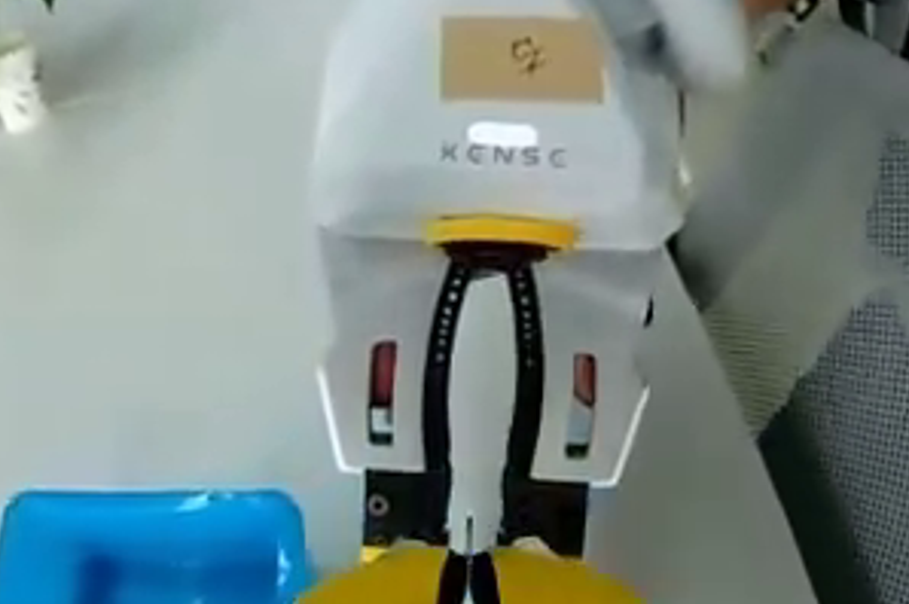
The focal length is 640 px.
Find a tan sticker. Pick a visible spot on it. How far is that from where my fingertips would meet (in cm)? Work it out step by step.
Where the fingertips would meet: pixel (479, 561), depth ≈ 11.6 cm
Tan sticker: pixel (544, 59), depth ≈ 9.8 cm
Forward = object depth − fingertip depth = 9.8 − 11.6 = -1.8 cm
Right of the fingertips ≈ 1.0 cm
Down from the fingertips ≈ -9.0 cm
Distance = √(forward² + right² + down²) = √((-1.8)² + 1.0² + (-9.0)²) = 9.2 cm
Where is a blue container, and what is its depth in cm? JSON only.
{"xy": [135, 599], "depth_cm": 21.1}
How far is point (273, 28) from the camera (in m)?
0.631
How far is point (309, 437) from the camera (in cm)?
27.7
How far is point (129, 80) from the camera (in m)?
0.560
